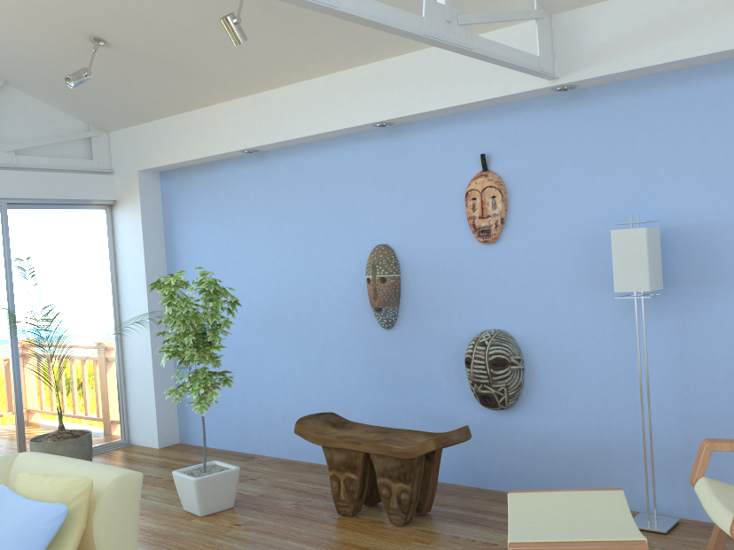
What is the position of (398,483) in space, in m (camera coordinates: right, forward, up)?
(0.16, 4.04, -1.07)

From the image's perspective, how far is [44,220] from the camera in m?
6.11

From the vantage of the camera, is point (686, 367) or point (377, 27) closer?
point (377, 27)

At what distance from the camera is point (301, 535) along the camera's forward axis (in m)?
4.04

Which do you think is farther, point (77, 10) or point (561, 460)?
point (77, 10)

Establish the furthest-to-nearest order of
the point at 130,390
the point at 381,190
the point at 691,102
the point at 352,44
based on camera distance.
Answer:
the point at 130,390 > the point at 381,190 > the point at 352,44 > the point at 691,102

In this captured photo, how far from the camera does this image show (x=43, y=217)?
20.0 feet

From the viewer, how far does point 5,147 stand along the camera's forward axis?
5.82 m

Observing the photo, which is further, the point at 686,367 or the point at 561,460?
the point at 561,460

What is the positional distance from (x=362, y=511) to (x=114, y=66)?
331 centimetres

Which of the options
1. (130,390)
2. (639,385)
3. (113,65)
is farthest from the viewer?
(130,390)

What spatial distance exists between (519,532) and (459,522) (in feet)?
4.47

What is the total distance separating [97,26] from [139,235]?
6.17ft

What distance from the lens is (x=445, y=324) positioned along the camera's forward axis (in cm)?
469

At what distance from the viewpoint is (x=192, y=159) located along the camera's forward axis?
5.82m

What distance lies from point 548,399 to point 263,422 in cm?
234

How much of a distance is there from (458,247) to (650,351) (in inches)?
49.4

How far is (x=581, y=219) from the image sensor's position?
13.4ft

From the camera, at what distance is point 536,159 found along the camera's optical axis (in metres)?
4.23

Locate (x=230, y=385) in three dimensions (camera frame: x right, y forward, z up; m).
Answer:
(-0.79, 4.60, -0.64)

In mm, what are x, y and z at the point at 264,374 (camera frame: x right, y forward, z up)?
(-741, 5744, -721)

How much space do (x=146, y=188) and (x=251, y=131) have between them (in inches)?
53.6

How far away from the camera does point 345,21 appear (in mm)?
4308
